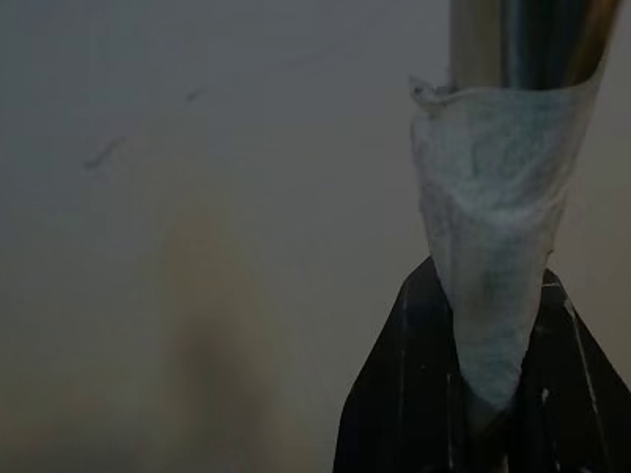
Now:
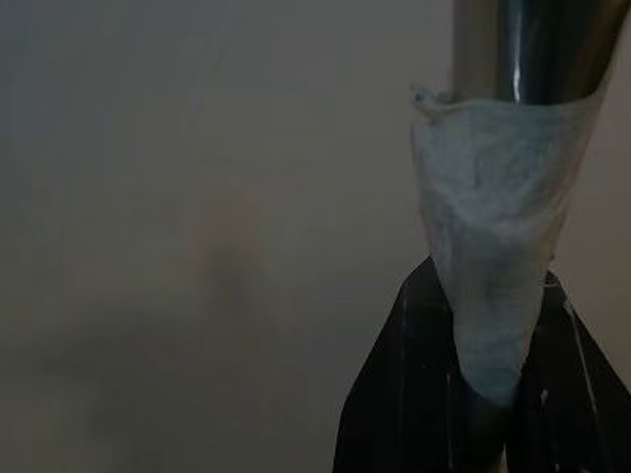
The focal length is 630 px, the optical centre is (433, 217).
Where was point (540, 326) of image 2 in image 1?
on the gripper
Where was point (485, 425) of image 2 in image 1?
on the gripper
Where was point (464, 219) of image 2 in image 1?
moved
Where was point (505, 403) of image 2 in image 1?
on the gripper
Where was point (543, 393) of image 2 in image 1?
on the gripper
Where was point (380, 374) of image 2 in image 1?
on the gripper
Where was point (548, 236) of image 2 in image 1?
on the gripper
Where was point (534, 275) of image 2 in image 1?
on the gripper
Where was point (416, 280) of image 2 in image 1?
on the gripper
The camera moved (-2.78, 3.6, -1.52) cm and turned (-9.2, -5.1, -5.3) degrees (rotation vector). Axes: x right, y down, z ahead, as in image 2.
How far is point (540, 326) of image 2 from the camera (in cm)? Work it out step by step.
Match in image 1: it moves with the camera, so can't triangulate
Depth by eye ≈ 7.7 cm
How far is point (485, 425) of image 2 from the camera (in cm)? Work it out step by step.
Match in image 1: it moves with the camera, so can't triangulate
Depth by eye ≈ 7.6 cm
